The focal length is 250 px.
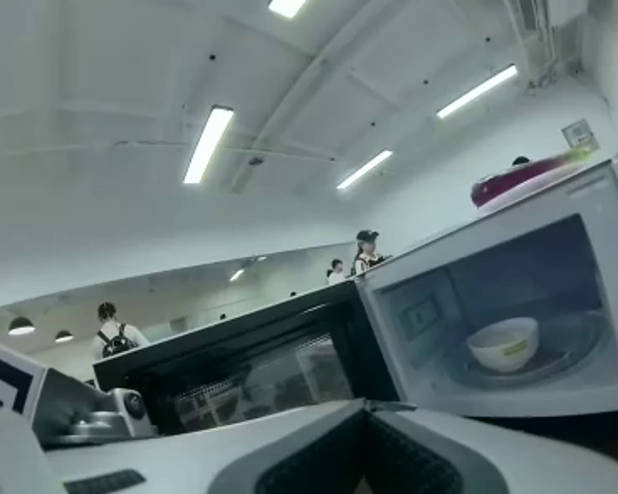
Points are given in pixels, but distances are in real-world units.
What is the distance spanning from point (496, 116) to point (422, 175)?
161.3cm

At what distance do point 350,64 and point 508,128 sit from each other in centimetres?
262.4

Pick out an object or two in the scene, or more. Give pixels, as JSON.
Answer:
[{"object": "bowl", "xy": [502, 343]}]

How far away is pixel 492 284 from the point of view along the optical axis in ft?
1.42

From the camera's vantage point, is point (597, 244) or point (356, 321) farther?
point (356, 321)

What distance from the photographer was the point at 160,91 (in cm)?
248.5

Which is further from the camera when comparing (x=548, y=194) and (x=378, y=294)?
(x=378, y=294)

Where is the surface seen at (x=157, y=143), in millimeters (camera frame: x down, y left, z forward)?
(-1303, 1936, 3031)

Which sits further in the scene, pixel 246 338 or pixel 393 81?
pixel 393 81

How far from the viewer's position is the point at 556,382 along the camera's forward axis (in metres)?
0.17

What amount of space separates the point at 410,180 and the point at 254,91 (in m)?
3.02

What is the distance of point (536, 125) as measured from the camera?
106.34 inches

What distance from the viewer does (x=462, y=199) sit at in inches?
144.49

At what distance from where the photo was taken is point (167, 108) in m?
2.72

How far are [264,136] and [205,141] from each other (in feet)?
3.98

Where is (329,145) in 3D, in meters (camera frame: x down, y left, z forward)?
(-1.700, -0.309, 4.150)

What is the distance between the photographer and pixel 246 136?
3594 millimetres

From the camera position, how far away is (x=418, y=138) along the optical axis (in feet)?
13.54
